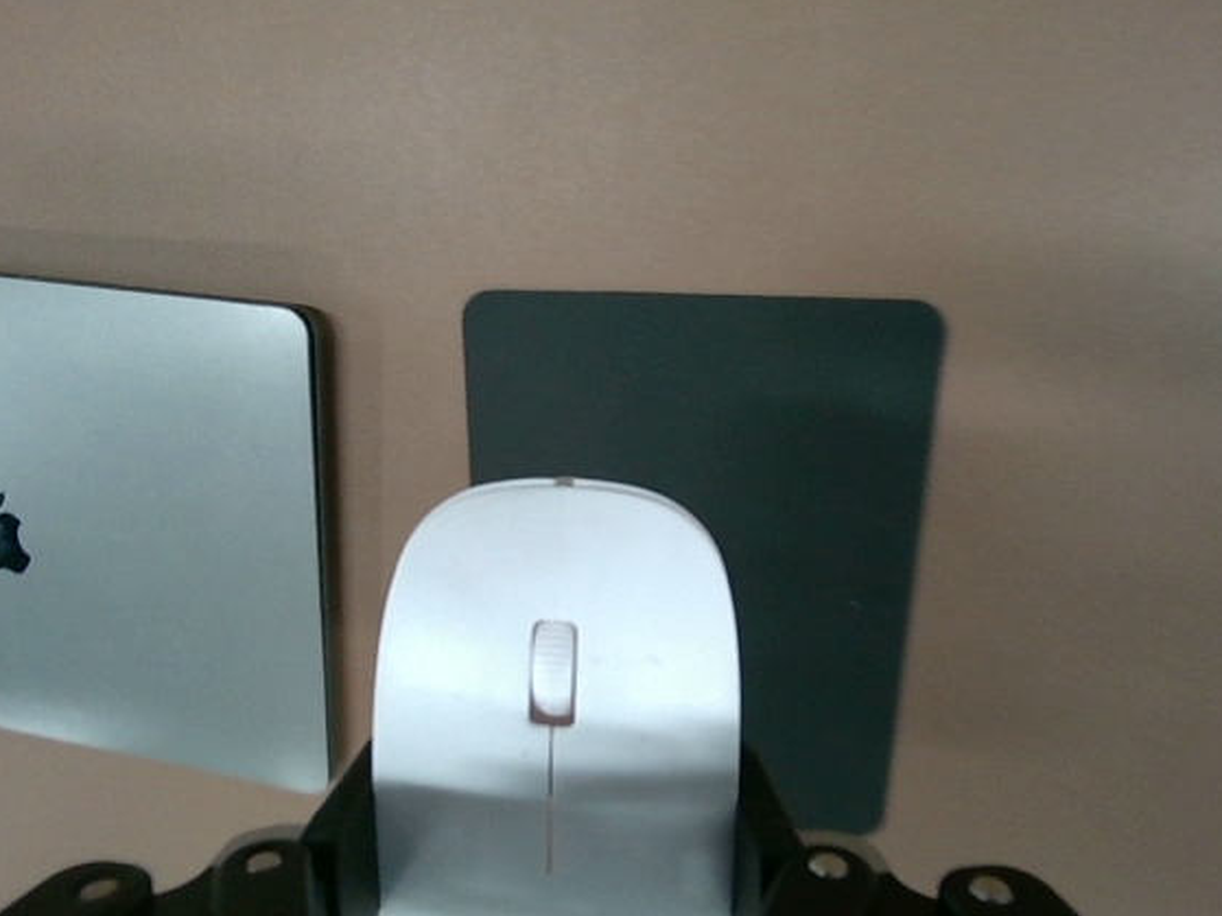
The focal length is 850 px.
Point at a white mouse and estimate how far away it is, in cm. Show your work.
Location: (558, 707)
Edge pixels: (374, 741), (737, 741)
Size in pixels = 737 - 374 = 363 px
Physical size: about 5.5 cm
Distance from the camera = focal length * physical size / size in pixels = 850 * 5.5 / 363 = 12.9 cm
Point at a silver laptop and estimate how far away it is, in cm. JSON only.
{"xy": [116, 549], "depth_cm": 35.1}
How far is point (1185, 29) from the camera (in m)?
0.237
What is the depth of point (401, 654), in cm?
12.8
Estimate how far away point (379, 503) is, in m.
0.331
